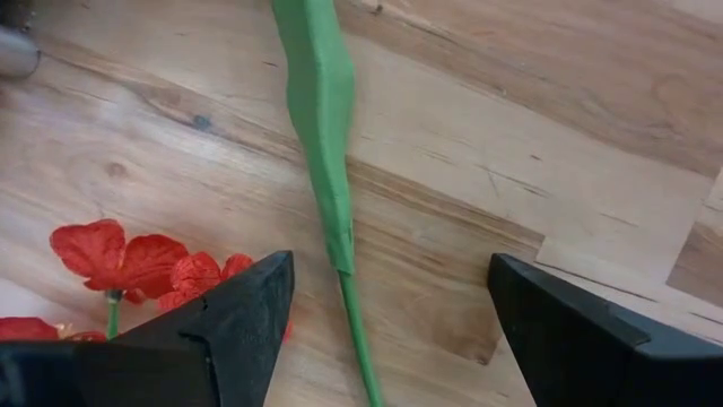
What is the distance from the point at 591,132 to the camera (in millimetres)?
103

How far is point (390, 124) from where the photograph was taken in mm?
103

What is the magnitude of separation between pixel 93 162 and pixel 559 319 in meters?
0.125

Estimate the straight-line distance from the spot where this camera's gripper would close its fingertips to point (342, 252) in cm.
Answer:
2.0

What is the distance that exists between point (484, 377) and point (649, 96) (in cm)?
9.3

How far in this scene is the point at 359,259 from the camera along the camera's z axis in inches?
4.16

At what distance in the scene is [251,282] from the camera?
0.268ft

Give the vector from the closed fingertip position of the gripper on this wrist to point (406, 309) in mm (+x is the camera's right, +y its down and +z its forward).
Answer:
(2, 11, -3)

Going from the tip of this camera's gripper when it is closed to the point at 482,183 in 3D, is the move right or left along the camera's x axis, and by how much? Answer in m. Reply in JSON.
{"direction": "right", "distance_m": 0.024}

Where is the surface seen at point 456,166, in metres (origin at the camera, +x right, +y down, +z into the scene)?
(0.026, -0.011, 0.104)

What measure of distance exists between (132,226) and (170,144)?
0.026 m

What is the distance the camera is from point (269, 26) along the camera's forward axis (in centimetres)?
10.0

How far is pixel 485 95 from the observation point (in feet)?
0.335

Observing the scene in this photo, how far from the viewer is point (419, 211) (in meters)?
0.105

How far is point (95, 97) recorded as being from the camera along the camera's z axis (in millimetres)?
101

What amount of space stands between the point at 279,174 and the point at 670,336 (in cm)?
9.2

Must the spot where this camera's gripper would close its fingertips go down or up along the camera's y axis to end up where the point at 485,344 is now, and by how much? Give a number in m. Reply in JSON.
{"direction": "down", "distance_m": 0.022}

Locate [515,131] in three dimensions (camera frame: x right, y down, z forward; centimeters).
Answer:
(4.3, -2.1, 10.3)

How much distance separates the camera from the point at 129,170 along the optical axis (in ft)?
0.337

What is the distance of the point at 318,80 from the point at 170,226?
59 mm

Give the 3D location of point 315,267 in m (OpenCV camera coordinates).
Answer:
(-0.014, 0.018, 0.106)

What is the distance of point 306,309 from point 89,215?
0.222 ft
